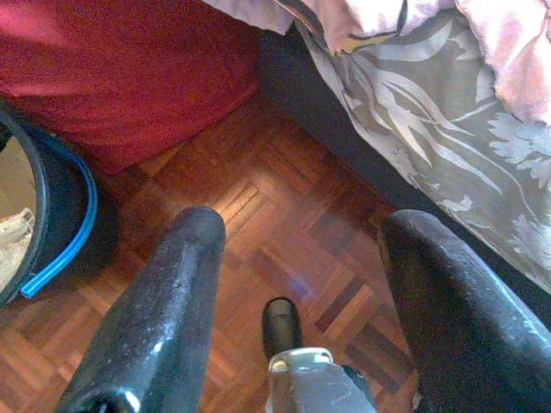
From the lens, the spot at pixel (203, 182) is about 70 cm away.
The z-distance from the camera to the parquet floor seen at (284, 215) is 69 cm.
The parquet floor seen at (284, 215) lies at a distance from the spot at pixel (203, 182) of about 18 cm.
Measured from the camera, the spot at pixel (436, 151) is 41 cm away.
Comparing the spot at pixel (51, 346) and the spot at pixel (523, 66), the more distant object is the spot at pixel (51, 346).
